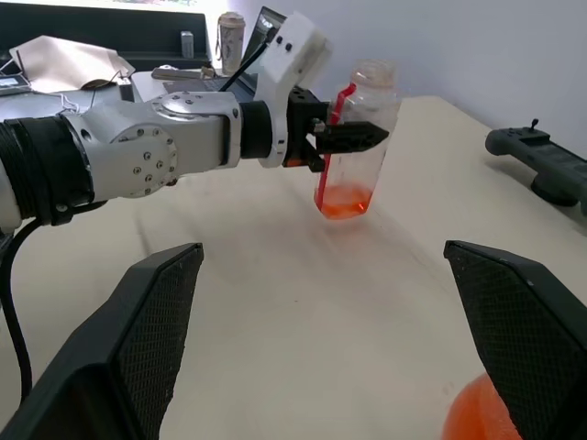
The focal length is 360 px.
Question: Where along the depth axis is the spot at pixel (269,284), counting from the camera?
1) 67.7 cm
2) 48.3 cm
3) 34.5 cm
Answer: 3)

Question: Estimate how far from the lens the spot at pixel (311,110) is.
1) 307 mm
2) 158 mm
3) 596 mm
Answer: 1)

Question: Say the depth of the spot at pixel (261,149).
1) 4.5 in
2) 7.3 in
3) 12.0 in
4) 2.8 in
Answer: 3)

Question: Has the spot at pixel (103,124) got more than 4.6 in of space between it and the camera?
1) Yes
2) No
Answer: 1)

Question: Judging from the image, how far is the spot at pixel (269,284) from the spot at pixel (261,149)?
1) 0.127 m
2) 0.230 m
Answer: 1)

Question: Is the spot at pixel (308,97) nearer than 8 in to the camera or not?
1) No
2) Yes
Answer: 1)

